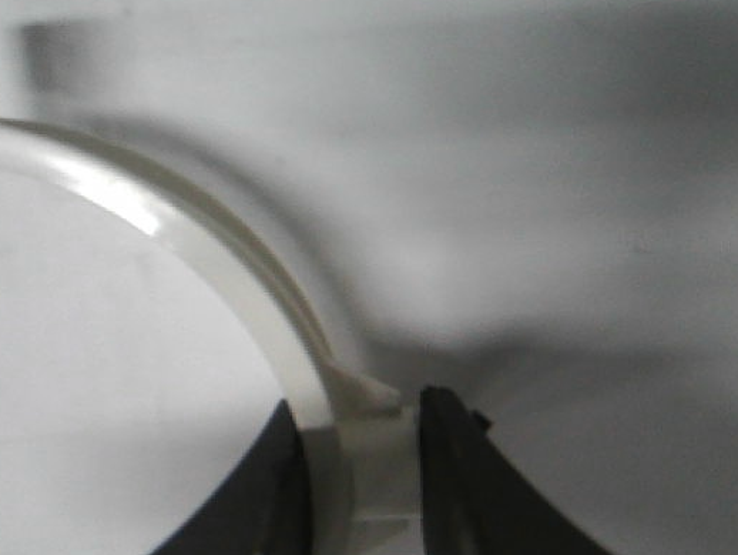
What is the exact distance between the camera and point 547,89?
123 mm

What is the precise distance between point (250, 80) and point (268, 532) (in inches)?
3.10

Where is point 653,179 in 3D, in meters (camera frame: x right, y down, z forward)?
(0.050, -0.017, 0.125)

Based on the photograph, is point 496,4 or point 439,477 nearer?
point 439,477

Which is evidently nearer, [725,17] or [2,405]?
[725,17]

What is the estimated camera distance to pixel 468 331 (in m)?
0.131

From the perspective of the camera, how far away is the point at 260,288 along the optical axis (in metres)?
0.098

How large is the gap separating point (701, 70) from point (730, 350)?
5.0cm

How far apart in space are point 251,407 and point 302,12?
74 millimetres

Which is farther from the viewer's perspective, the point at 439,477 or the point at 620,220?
the point at 620,220

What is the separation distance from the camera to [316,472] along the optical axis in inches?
3.49

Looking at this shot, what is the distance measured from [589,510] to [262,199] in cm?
8.6

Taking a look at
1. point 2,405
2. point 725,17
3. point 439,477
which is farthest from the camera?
point 2,405

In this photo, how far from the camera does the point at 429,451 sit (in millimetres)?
94

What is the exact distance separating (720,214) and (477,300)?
45 mm

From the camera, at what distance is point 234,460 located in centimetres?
14.0

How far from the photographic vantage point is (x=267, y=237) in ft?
0.425

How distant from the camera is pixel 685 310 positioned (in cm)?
12.9

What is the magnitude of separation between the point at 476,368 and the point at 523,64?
56 millimetres

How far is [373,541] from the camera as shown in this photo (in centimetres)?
12.5

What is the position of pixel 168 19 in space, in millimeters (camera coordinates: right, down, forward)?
(-35, -45, 122)

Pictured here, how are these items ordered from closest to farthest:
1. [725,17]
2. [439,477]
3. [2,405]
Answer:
[439,477], [725,17], [2,405]

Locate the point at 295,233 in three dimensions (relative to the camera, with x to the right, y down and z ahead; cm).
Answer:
(-1.4, -0.8, 12.9)
